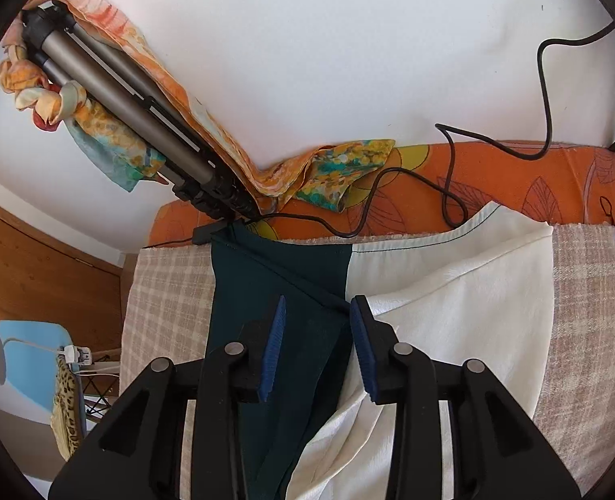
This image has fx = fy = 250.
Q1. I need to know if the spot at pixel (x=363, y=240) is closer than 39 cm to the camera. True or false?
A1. true

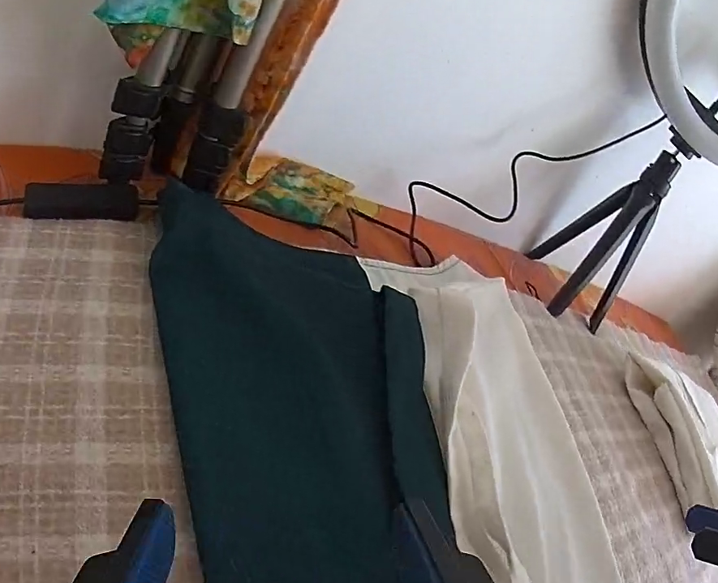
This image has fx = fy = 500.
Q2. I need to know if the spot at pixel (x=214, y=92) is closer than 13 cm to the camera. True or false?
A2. false

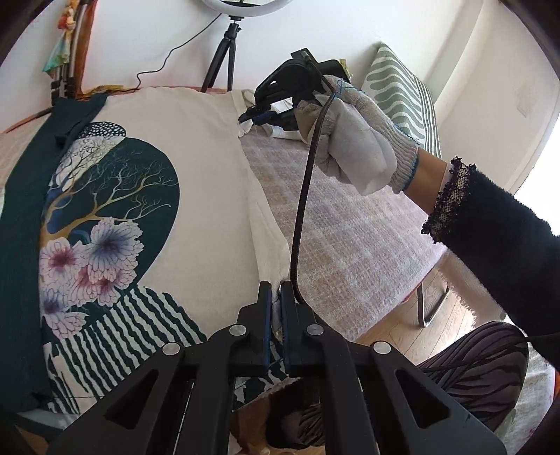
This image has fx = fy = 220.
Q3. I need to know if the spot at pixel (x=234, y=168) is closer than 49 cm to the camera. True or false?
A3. true

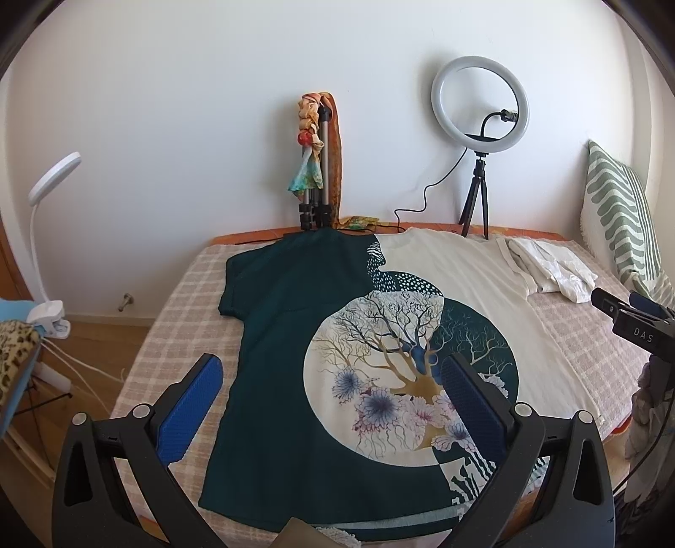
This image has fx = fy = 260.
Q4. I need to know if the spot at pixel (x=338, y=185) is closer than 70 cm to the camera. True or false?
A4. true

